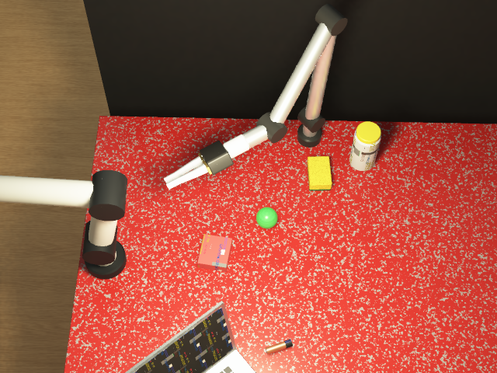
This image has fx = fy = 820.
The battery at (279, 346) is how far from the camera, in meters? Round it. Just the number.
2.0
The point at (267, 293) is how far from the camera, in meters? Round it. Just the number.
2.1
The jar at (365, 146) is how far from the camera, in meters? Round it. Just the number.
2.2
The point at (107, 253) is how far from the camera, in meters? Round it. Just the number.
2.0
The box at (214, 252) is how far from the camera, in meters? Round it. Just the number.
2.1
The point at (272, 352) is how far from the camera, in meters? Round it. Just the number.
2.0
